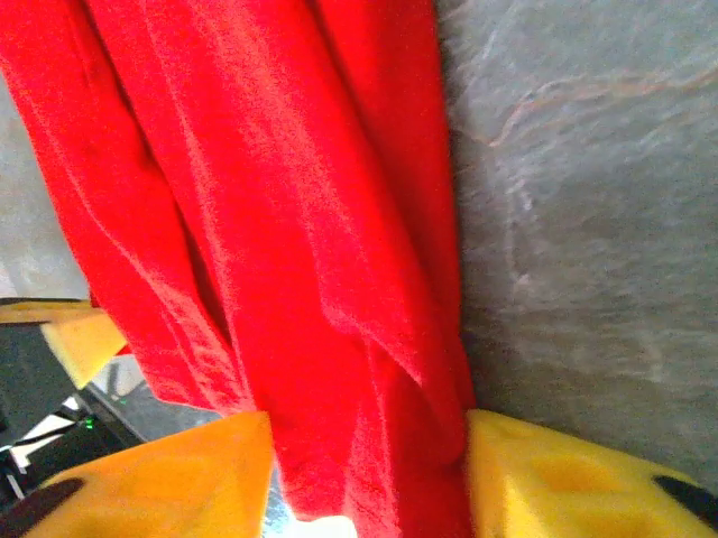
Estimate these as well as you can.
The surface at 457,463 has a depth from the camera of 8.7 centimetres.
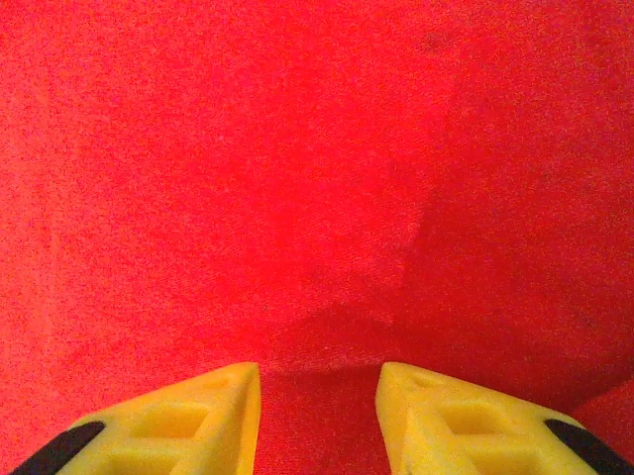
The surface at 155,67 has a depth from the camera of 10.4 centimetres.
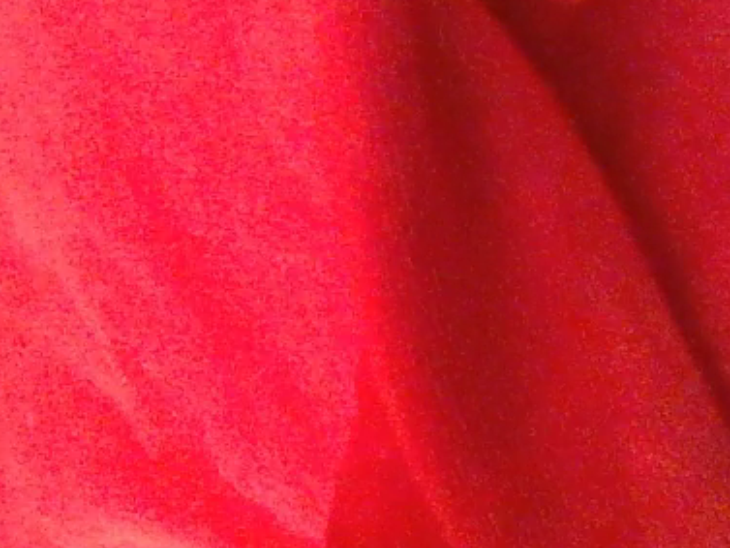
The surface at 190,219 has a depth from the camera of 9.3 centimetres.
